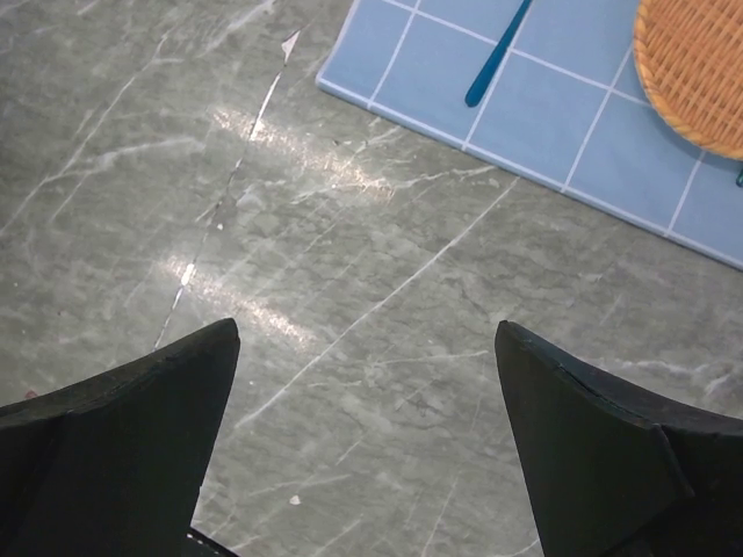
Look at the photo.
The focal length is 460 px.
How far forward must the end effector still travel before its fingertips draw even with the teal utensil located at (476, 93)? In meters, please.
0.257 m

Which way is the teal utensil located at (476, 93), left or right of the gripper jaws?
Right

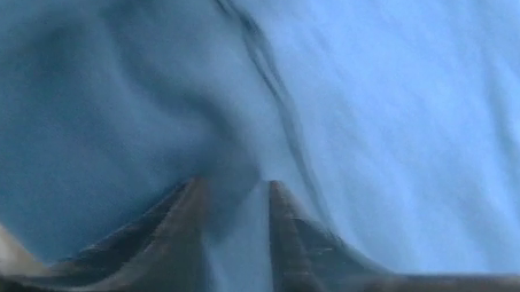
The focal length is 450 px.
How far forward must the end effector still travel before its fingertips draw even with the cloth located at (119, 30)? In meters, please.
0.023 m

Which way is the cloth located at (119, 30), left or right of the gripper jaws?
Left

